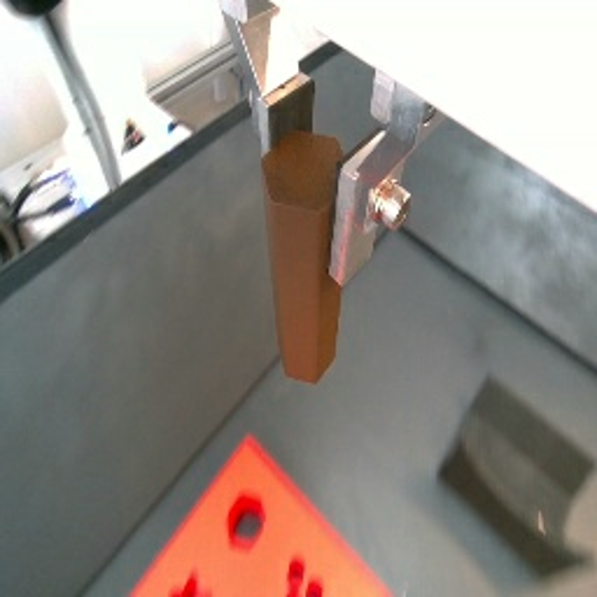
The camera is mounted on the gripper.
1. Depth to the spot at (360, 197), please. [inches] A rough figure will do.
4
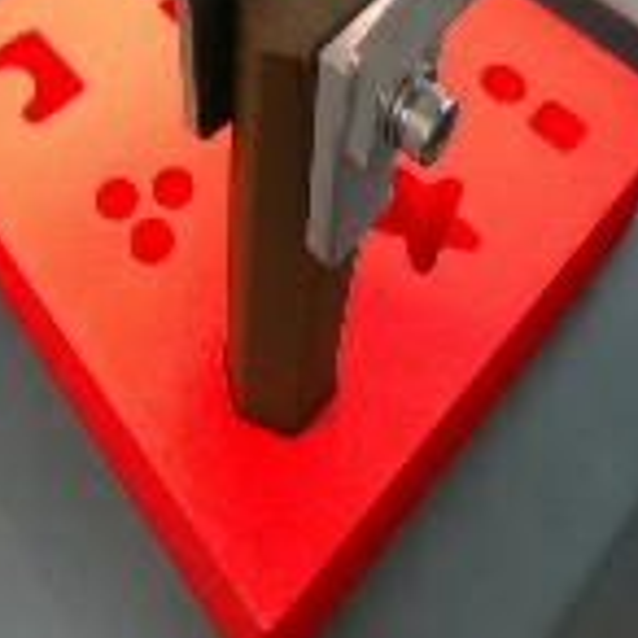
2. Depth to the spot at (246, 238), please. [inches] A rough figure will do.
6
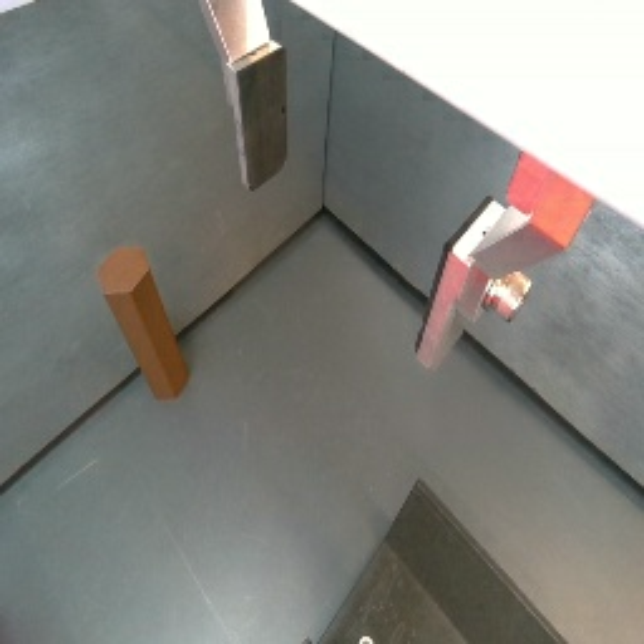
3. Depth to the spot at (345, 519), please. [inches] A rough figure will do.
11
